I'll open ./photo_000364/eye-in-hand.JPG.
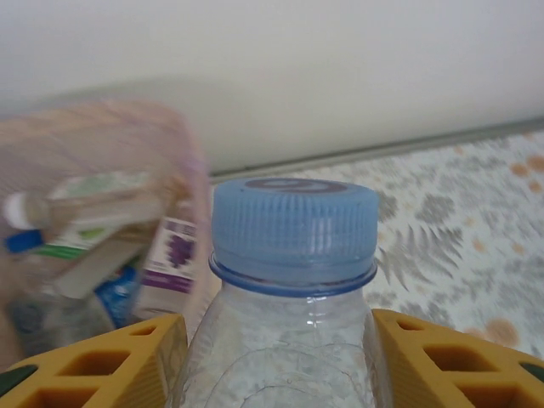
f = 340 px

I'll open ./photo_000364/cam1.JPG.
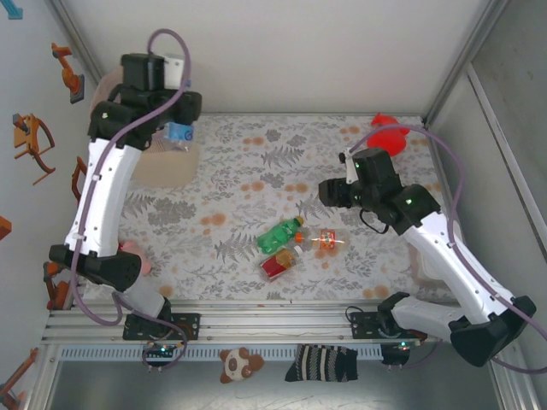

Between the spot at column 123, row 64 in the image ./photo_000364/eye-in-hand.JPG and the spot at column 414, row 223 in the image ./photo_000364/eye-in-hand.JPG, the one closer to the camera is the spot at column 123, row 64 in the image ./photo_000364/eye-in-hand.JPG.
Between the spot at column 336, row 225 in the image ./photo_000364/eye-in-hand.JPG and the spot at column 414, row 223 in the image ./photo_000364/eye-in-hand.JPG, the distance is 54 centimetres.
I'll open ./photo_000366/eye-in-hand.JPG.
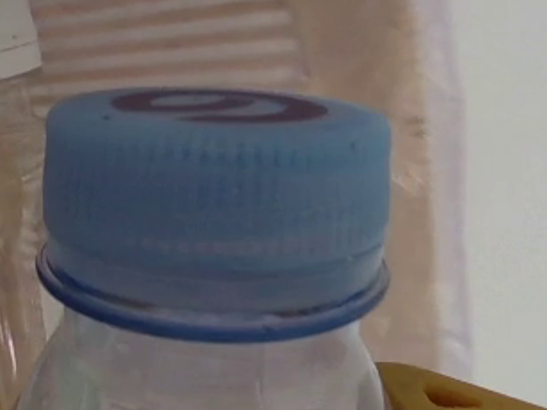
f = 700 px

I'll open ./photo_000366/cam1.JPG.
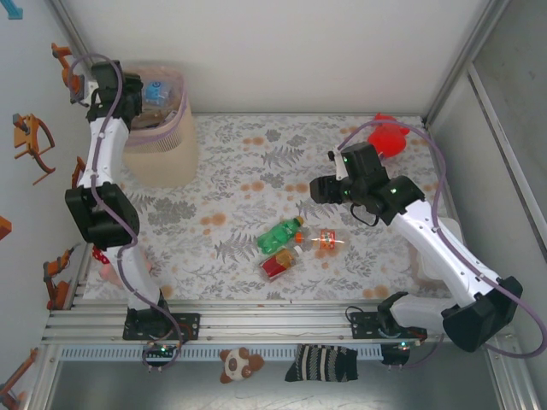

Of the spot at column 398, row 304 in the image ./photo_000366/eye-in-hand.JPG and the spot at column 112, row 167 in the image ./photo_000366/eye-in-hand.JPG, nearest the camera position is the spot at column 112, row 167 in the image ./photo_000366/eye-in-hand.JPG.
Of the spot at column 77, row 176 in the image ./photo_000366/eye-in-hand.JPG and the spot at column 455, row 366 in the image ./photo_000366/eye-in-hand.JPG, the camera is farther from the spot at column 455, row 366 in the image ./photo_000366/eye-in-hand.JPG.
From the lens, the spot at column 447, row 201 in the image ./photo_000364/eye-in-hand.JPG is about 57 centimetres away.
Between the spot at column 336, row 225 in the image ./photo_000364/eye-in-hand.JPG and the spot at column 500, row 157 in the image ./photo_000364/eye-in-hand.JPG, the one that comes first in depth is the spot at column 336, row 225 in the image ./photo_000364/eye-in-hand.JPG.
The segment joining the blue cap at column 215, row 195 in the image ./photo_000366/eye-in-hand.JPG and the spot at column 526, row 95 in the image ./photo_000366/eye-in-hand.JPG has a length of 26 centimetres.
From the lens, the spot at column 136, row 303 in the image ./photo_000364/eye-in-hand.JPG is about 29 centimetres away.
